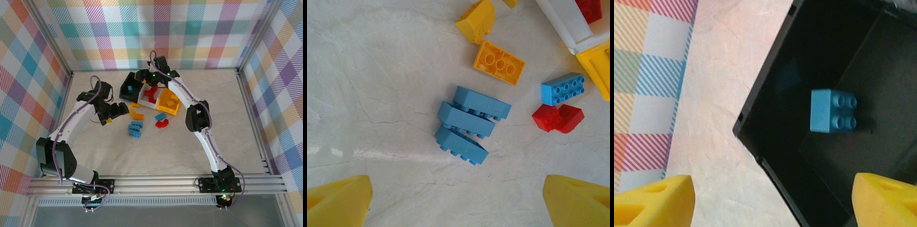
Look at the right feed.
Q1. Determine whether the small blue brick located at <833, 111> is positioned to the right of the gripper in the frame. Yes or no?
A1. yes

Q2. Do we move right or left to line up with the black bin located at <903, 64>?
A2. right

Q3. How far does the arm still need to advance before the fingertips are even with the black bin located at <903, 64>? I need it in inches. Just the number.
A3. 4.2

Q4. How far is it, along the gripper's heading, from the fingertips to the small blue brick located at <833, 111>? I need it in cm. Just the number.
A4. 9.8

